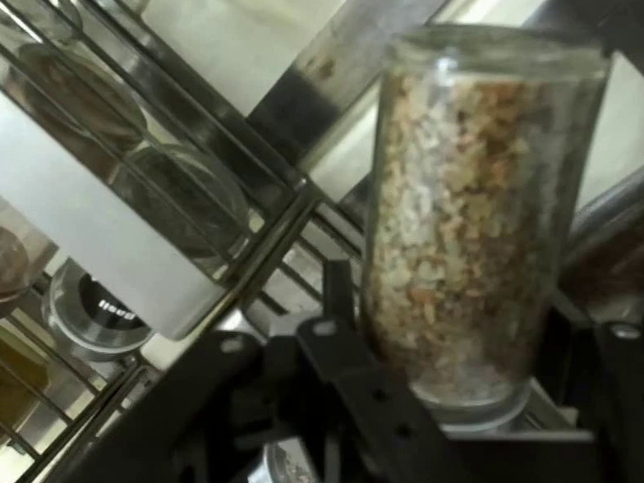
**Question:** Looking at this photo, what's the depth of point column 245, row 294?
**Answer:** Around 158 mm.

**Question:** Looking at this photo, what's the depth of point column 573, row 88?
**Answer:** Around 108 mm.

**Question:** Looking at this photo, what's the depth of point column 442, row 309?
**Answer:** Around 128 mm.

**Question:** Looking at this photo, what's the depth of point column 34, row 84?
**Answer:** Around 164 mm.

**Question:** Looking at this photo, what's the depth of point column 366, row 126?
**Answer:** Around 209 mm.

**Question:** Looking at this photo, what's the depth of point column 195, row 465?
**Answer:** Around 96 mm.

